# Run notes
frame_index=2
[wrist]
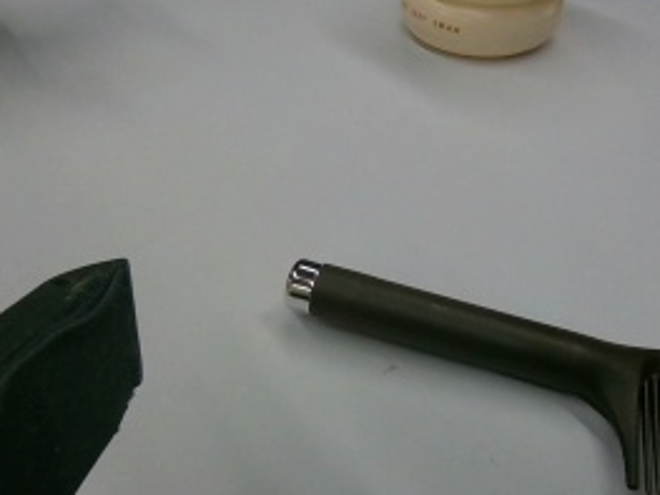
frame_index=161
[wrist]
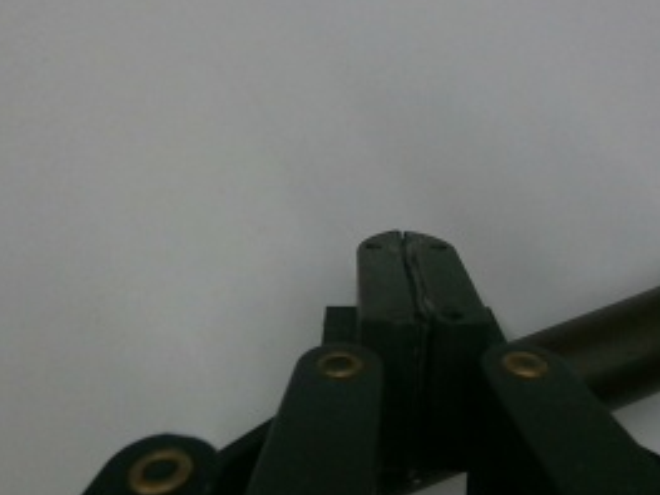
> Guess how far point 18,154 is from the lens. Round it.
14 centimetres
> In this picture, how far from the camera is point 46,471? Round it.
11 centimetres
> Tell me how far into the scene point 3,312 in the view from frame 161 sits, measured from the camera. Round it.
12 centimetres
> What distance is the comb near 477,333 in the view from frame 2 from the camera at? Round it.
17 centimetres
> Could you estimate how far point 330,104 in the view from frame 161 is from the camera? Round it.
14 centimetres
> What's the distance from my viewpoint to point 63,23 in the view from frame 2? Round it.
38 centimetres
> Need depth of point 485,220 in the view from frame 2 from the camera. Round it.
23 centimetres
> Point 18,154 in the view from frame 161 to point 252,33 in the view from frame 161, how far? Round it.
7 centimetres
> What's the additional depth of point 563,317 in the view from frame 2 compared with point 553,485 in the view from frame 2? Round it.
4 centimetres
